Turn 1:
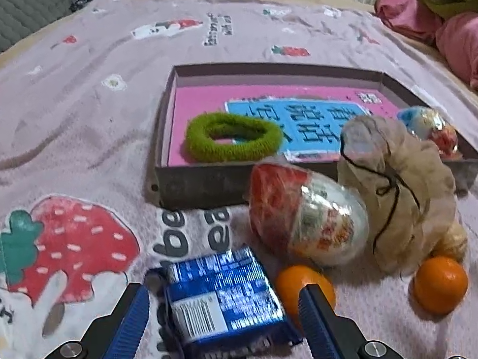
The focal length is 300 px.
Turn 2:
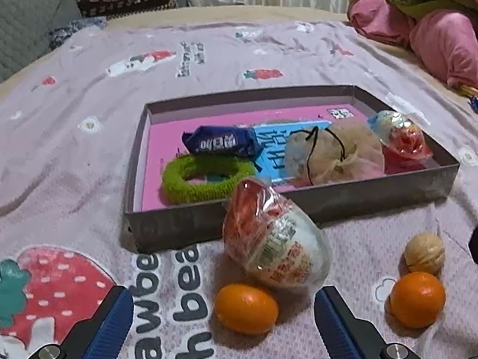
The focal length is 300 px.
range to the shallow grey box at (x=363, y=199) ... 228 mm.
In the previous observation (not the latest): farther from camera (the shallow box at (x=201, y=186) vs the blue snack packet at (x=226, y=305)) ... The shallow box.
